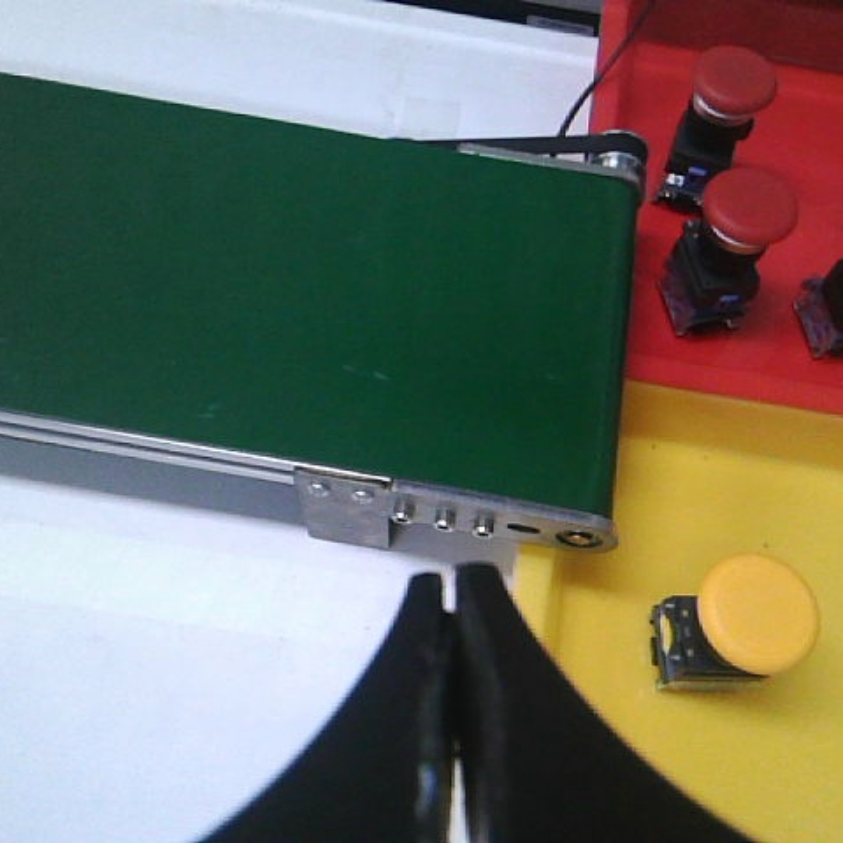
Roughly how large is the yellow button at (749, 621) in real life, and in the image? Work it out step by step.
Real size ~ 3.7 cm
Edge pixels: (718, 653), (796, 575)
Size in pixels = sqrt((796 - 718)**2 + (653 - 575)**2) = 110 px
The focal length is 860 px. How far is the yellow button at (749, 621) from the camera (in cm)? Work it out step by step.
Depth = focal length * real size / size in pixels = 860 * 3.7 / 110 = 28.9 cm
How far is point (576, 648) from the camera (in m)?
0.344
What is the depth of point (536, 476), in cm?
30.0
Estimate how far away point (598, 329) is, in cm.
32.8
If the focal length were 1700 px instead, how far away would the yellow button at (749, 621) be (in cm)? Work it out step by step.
Depth = focal length * real size / size in pixels = 1700 * 3.7 / 110 = 57.2 cm
